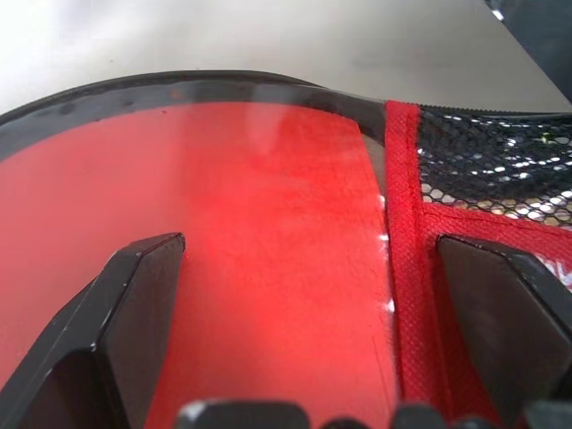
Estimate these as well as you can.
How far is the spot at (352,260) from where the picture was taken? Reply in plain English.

The camera is 106 mm from the spot at (352,260).

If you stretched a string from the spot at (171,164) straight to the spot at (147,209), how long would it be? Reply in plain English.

Looks like 18 mm.

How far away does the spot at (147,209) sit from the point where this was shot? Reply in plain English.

Estimated at 119 mm.

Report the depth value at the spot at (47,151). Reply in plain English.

Somewhere near 128 mm.

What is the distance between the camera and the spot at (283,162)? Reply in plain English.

125 mm, roughly.

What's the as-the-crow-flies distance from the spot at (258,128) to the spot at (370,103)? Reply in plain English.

Somewhere around 38 mm.

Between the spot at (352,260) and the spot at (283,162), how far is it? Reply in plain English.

roughly 40 mm

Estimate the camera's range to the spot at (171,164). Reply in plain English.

127 mm, roughly.

